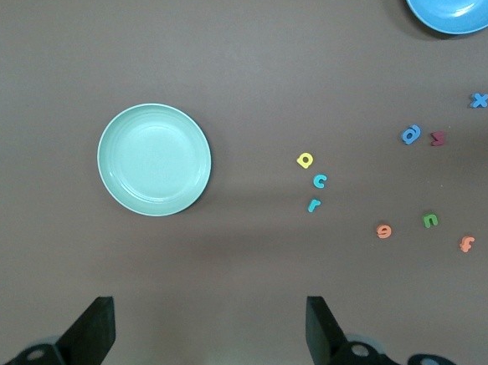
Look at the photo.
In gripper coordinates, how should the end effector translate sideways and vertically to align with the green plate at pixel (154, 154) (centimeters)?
12.9 cm to the left, 7.3 cm up
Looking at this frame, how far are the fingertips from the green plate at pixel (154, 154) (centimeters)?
44.8 cm
